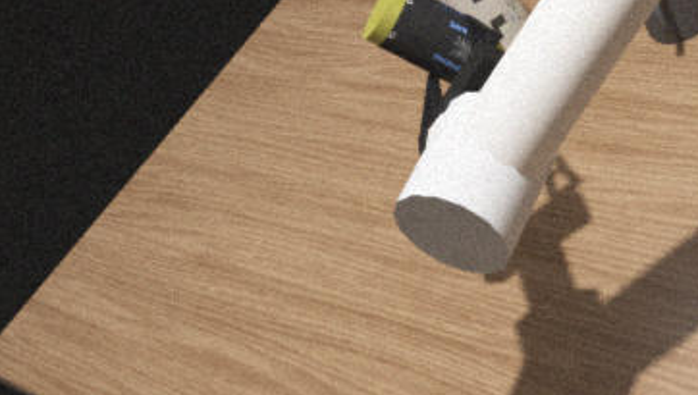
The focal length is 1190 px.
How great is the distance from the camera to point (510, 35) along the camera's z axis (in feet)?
4.464

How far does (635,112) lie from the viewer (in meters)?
1.271

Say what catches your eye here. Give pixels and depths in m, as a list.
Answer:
- bottle [419, 29]: 1.164 m

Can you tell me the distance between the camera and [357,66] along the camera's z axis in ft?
5.239

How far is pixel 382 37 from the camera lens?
3.844 ft

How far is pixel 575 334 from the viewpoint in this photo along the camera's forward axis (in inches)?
43.95
